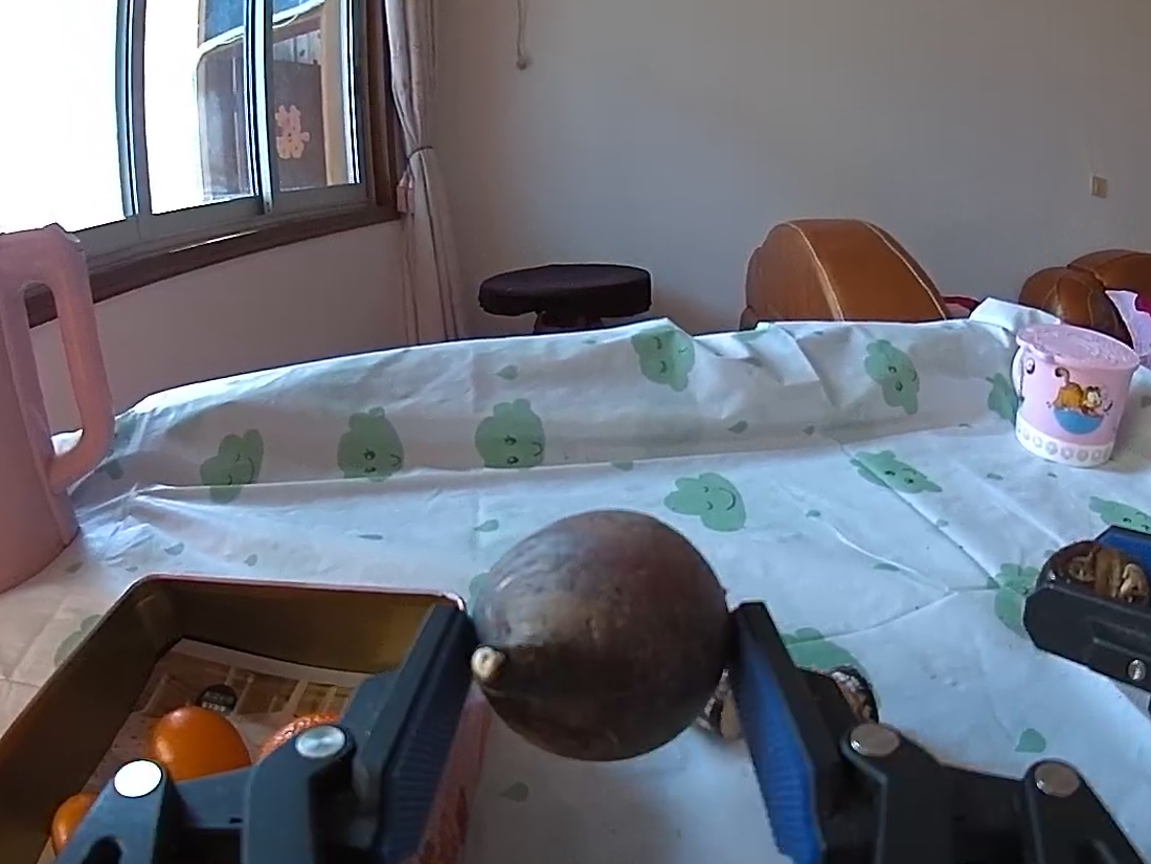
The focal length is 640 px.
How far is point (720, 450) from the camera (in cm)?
41.2
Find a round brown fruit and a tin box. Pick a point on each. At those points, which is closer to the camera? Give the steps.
Round brown fruit: at (601, 635), depth ~ 9.9 cm
Tin box: at (94, 660), depth ~ 17.6 cm
Depths: 9.9 < 17.6
Closer to the camera: round brown fruit
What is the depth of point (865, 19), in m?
1.92
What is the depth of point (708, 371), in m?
0.43
